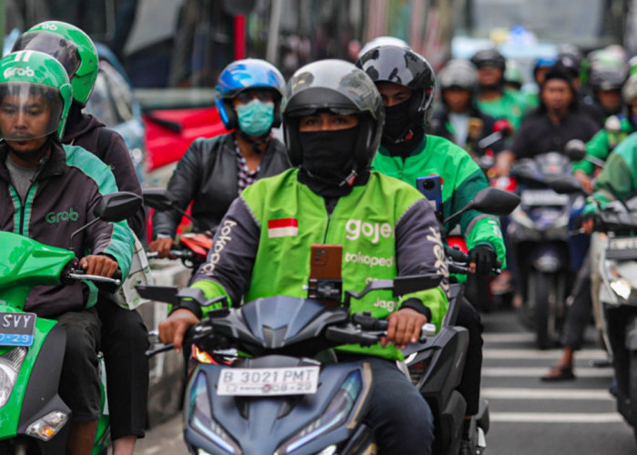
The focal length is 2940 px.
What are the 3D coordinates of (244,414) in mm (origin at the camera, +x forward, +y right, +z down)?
(7867, -199, 501)

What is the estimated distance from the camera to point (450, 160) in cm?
1278

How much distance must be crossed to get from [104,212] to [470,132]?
1776 cm

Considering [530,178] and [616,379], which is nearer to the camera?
[616,379]

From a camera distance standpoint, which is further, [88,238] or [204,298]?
[88,238]

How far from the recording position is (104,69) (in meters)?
24.2

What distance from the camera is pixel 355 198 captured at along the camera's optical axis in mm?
9672

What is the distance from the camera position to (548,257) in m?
24.5

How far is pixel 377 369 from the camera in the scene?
8937mm

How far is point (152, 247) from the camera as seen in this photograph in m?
14.2

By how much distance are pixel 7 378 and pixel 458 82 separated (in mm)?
18664

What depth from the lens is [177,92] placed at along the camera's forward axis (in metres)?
28.8

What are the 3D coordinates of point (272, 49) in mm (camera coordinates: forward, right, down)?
(33031, -516, -1999)

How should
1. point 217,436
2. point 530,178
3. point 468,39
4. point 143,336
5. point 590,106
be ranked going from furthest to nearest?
1. point 468,39
2. point 590,106
3. point 530,178
4. point 143,336
5. point 217,436

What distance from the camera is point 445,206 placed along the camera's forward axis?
501 inches

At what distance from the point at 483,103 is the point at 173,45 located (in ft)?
19.8

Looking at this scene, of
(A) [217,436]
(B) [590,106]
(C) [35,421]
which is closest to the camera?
(A) [217,436]

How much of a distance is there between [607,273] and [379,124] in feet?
20.6

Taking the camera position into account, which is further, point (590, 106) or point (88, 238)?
point (590, 106)

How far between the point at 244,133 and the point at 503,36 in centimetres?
5890

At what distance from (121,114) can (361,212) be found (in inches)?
608

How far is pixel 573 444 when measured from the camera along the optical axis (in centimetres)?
1677

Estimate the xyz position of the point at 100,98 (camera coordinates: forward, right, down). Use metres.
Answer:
(24.20, -1.79, -1.06)
